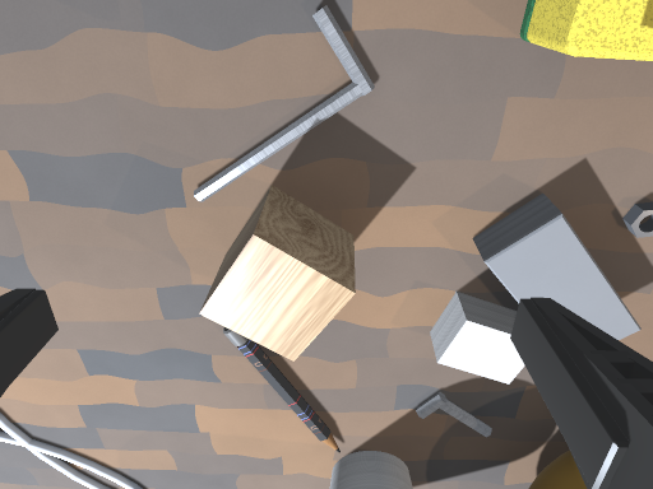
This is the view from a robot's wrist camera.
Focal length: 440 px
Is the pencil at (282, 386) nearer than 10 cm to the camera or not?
no
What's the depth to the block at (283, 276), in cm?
Maybe 15.7 cm.
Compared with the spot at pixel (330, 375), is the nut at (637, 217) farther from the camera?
no
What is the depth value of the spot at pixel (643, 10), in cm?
I'd say 11.3 cm.
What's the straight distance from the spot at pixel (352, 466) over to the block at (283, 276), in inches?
They're about 6.7 in apart.
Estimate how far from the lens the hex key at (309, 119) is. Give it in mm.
About 166 mm from the camera.
